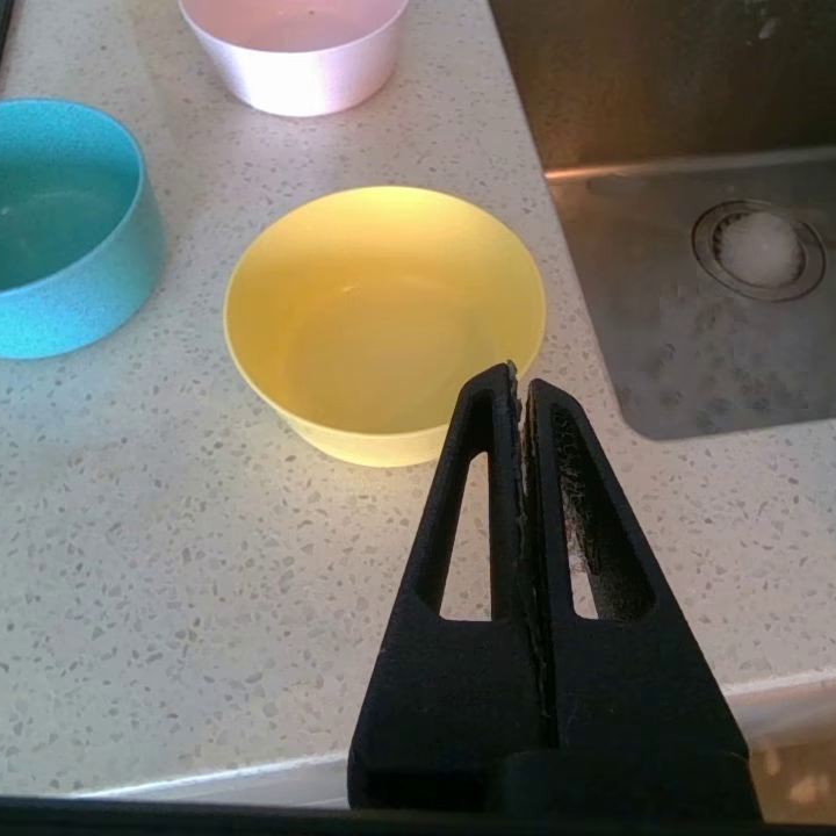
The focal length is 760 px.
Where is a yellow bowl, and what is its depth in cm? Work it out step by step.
Pixel: (386, 319)
Edges: (277, 413), (488, 212)
Size in the image = √((488 - 277)² + (413 - 212)²) = 291 px
Actual size ≈ 11.9 cm
Distance = focal length · actual size / size in the image = 760 · 11.9 / 291 = 31.1 cm
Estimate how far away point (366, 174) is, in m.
0.381
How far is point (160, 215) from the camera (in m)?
0.343
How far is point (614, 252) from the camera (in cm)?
62.5
